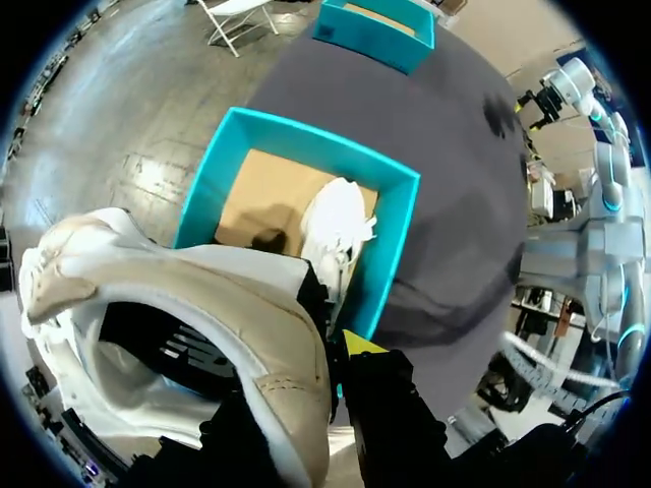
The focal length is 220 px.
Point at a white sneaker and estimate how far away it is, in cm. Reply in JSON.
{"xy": [336, 228], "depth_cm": 32.5}
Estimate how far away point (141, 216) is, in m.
1.004
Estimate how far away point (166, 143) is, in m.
1.008
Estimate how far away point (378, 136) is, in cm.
42.7
